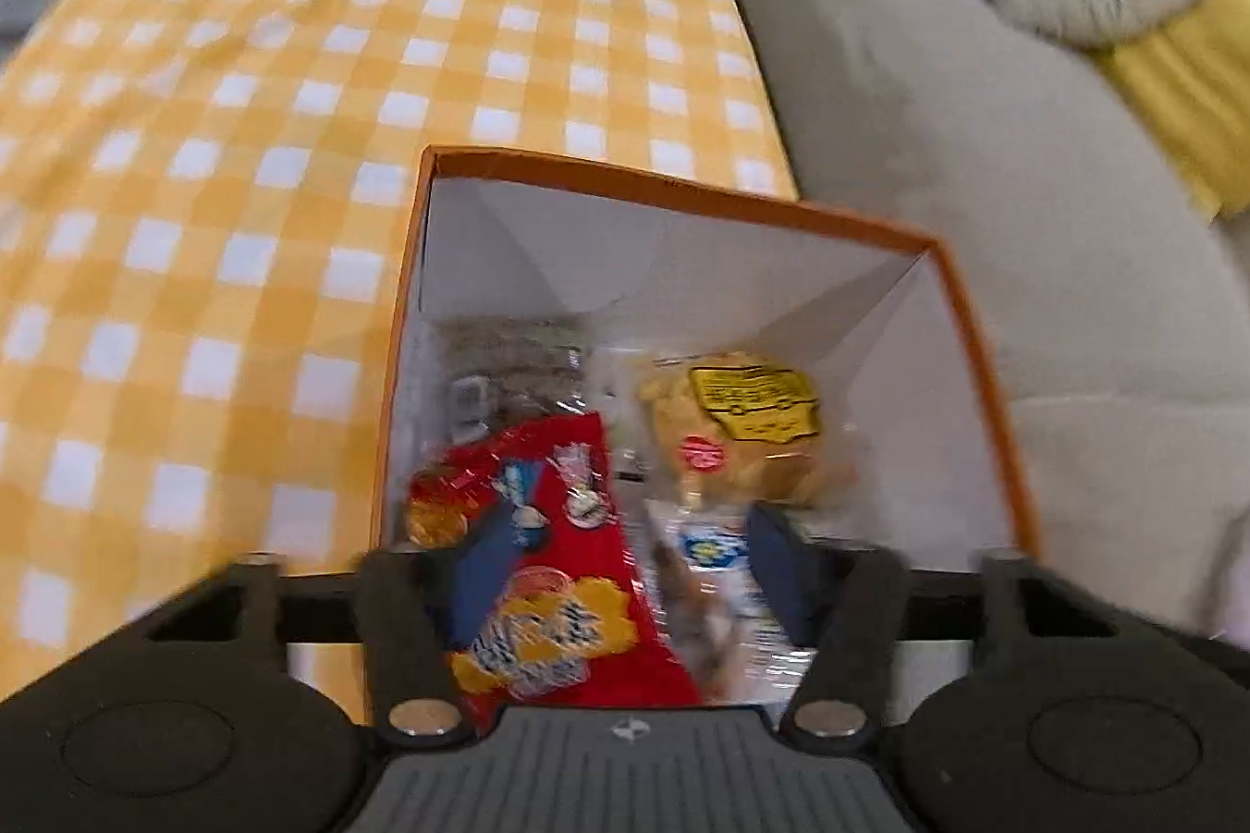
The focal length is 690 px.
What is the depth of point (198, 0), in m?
0.370
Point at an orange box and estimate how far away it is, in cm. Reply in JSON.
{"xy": [702, 196], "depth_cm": 23.7}
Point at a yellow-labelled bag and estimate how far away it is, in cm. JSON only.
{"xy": [743, 425], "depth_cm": 27.7}
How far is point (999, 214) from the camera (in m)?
0.524
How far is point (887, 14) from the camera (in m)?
0.679
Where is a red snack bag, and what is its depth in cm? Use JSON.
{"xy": [568, 569], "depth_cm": 22.4}
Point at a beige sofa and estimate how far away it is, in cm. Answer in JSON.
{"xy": [998, 125], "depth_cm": 59.1}
